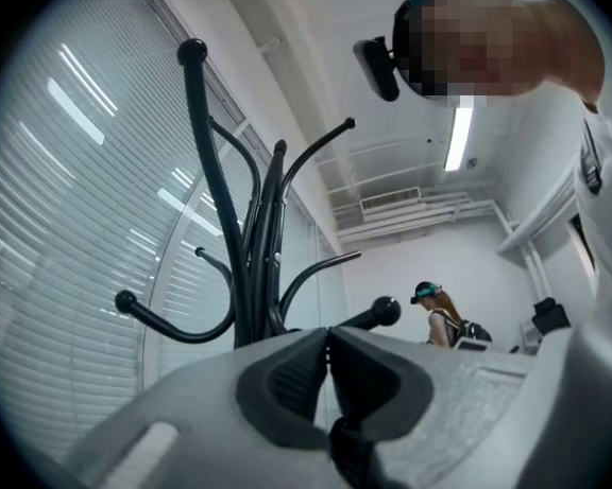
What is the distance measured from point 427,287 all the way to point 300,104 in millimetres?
2816

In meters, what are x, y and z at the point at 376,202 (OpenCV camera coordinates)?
(1.199, -0.738, 2.535)

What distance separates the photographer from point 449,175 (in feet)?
7.19

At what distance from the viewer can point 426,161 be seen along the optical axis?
219.2cm

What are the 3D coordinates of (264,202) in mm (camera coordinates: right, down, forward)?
(-65, -65, 240)

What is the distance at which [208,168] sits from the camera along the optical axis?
11.3cm

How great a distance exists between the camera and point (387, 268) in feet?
8.64

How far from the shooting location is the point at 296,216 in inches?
60.95

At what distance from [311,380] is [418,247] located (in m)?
3.28

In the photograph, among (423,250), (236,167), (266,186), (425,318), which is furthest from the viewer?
(423,250)

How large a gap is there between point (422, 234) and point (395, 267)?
0.92 m

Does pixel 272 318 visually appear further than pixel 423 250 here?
No

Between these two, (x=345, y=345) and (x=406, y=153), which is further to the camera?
(x=406, y=153)

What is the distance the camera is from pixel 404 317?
6.968 ft

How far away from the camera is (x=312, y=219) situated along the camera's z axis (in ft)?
6.12

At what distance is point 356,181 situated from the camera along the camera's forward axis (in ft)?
8.96

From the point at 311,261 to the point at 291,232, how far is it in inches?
15.84

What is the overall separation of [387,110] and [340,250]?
95.15 inches

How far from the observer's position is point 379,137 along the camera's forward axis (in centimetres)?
206.4

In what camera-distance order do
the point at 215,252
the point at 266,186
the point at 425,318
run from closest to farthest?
the point at 266,186, the point at 215,252, the point at 425,318

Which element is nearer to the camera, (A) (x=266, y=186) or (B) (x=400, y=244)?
(A) (x=266, y=186)

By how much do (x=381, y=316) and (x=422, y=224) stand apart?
3.15 m

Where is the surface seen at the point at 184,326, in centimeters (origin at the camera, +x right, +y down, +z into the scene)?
(-38.8, 25.3, 41.0)
